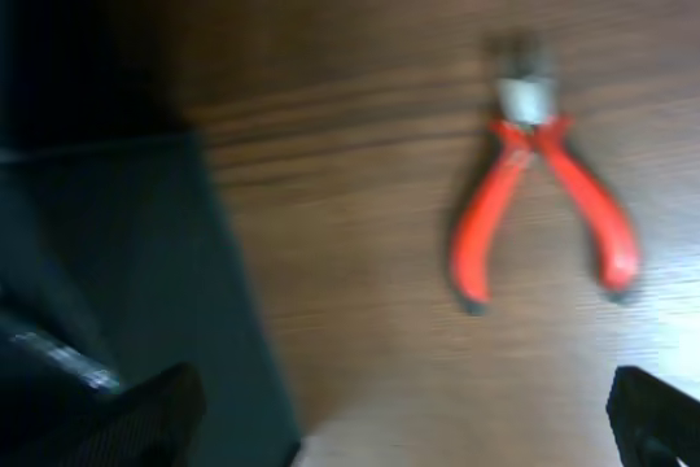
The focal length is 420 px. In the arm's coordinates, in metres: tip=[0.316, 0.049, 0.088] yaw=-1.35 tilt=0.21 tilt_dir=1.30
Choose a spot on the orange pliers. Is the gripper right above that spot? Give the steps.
Orange pliers: pixel (529, 129)
Where the gripper would land: (448, 240)
Gap right in the picture ≈ 0.028 m
Gap up in the picture ≈ 0.049 m
Picture right, in the arm's axes = (cos(yaw), sin(yaw)) = (cos(-1.35), sin(-1.35)) = (0.219, -0.976)
Picture up, in the arm's axes = (-sin(yaw), cos(yaw)) = (0.976, 0.219)
Move = gap right * picture right + gap up * picture up = 0.028 * (0.219, -0.976) + 0.049 * (0.976, 0.219) = (0.054, -0.017) m
Goal = tip + move = (0.316, 0.049) + (0.054, -0.017) = (0.370, 0.032) m
Length of the move = sqrt(0.054^2 + (-0.017)^2) = 0.057 m
Lined up (within 0.02 m)? 0.057 >= 0.02, so no
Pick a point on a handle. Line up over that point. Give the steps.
Handle: pixel (480, 219)
Where the gripper would land: (448, 240)
Gap right in the picture ≈ 0.013 m
Gap up in the picture ≈ 0.013 m
Picture right, in the arm's axes = (cos(yaw), sin(yaw)) = (cos(-1.35), sin(-1.35)) = (0.219, -0.976)
Picture up, in the arm's axes = (-sin(yaw), cos(yaw)) = (0.976, 0.219)
Move = gap right * picture right + gap up * picture up = 0.013 * (0.219, -0.976) + 0.013 * (0.976, 0.219) = (0.016, -0.010) m
Goal = tip + move = (0.316, 0.049) + (0.016, -0.010) = (0.332, 0.039) m
Length of the move = sqrt(0.016^2 + (-0.010)^2) = 0.019 m
Lined up before moving (within 0.02 m)? 0.019 < 0.02, so yes
